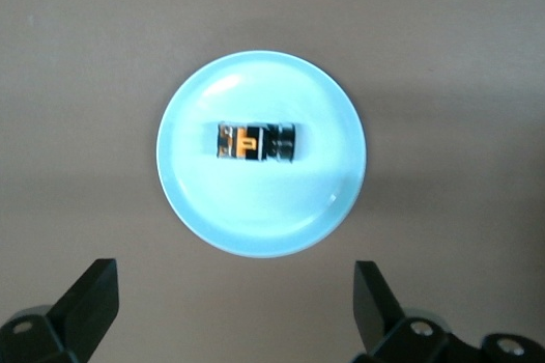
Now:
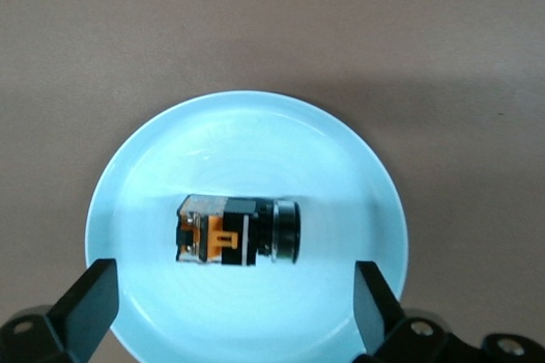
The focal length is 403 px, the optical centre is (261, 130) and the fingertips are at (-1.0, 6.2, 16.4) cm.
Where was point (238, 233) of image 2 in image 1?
[256, 139]
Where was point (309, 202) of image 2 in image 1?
[303, 127]
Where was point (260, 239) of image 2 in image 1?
[270, 145]
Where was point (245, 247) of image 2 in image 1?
[260, 148]
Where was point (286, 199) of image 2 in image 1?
[287, 123]
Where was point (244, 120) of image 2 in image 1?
[260, 71]
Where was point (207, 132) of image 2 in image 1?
[237, 78]
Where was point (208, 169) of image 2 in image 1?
[236, 103]
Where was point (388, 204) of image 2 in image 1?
[353, 127]
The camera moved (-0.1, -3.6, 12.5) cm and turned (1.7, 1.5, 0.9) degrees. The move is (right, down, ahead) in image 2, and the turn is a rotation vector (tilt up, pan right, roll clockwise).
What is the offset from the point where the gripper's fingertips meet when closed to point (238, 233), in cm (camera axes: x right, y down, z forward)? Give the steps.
In image 1: (256, 139)
Lens distortion: small
With the camera's turn undone = (256, 139) rotated by (-1.7, -1.5, -0.9) degrees = (246, 151)
Parallax in y = 151 − 233 = -82 px
Pixels from centre = 151 − 130 = 21 px
Depth = (focal length × move down − pixels from centre × move ahead) / parallax = (403 × (-3.6) − 21 × 12.5) / (-82) = (-1450.8 − 262.5) / (-82) = -1713.3 / (-82) = 20.9 cm
Right of the camera = (x − centre x) × depth / focal length = (238 − 261) × 20.9 / 403 = -1.2 cm
Down from the camera = (y − centre y) × depth / focal length = (233 − 130) × 20.9 / 403 = 5.3 cm
Offset = (right, down, depth) − fingertips = (-1.2, 5.3, 20.9) − (-1.0, 6.2, 16.4) = (-0.2, -0.9, 4.5) cm
Between the fingers? no
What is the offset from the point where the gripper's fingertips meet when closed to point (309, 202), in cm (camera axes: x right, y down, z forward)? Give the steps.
In image 1: (303, 127)
Lens distortion: small
With the camera's turn undone = (303, 127) rotated by (-1.7, -1.5, -0.9) degrees = (292, 138)
Parallax in y = 138 − 202 = -64 px
Pixels from centre = 138 − 130 = 8 px
Depth = (focal length × move down − pixels from centre × move ahead) / parallax = (403 × (-3.6) − 8 × 12.5) / (-64) = (-1450.8 − 100) / (-64) = -1550.8 / (-64) = 24.2 cm
Right of the camera = (x − centre x) × depth / focal length = (309 − 261) × 24.2 / 403 = 2.9 cm
Down from the camera = (y − centre y) × depth / focal length = (202 − 130) × 24.2 / 403 = 4.3 cm
Offset = (right, down, depth) − fingertips = (2.9, 4.3, 24.2) − (-1.0, 6.2, 16.4) = (3.9, -1.9, 7.8) cm
Between the fingers? no
